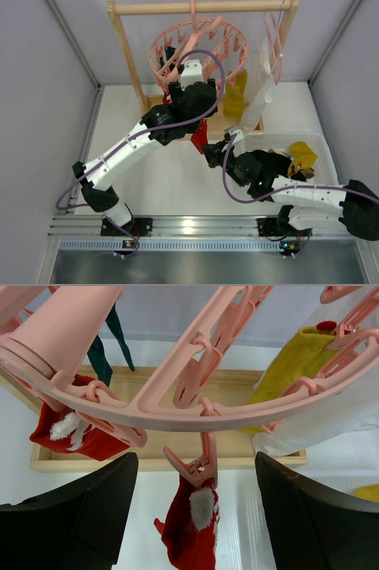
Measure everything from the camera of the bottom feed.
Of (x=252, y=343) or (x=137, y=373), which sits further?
(x=252, y=343)

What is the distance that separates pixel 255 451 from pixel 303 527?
47.6 centimetres

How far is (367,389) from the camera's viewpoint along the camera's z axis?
0.277 metres

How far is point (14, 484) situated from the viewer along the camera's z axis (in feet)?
1.528

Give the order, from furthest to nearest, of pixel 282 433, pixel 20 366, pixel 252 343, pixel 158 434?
1. pixel 252 343
2. pixel 158 434
3. pixel 282 433
4. pixel 20 366

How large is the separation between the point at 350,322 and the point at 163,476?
416 mm

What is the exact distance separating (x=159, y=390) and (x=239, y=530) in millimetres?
448

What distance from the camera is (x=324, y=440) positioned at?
14.28 inches

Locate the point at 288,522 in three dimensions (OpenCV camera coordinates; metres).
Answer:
(0.040, 0.039, 0.095)

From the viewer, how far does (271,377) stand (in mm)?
285

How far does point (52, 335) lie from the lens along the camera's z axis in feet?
0.396

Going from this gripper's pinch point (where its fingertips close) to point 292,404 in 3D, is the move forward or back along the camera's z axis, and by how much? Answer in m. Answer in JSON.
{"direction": "back", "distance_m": 0.031}

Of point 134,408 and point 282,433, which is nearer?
point 134,408

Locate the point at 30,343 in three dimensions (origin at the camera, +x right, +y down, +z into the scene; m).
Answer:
(-0.082, -0.043, 0.116)

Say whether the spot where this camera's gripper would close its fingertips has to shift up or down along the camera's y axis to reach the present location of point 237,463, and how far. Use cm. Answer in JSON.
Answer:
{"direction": "down", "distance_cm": 5.4}

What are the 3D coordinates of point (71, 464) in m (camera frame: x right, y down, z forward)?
(-0.234, 0.070, 0.444)

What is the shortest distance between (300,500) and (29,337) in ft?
0.478

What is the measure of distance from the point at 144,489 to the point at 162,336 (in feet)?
1.369

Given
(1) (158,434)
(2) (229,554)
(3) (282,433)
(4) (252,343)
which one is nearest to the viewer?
(3) (282,433)

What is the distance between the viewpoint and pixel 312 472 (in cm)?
44.4

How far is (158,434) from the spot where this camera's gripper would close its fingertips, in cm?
39.4

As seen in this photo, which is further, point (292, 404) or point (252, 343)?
point (252, 343)

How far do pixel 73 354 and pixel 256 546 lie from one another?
1.620 ft

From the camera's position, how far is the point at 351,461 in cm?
57.1

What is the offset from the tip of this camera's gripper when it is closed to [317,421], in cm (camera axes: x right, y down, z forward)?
(18.2, -3.0, 18.7)

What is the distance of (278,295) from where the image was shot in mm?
553

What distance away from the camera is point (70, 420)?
18.0 centimetres
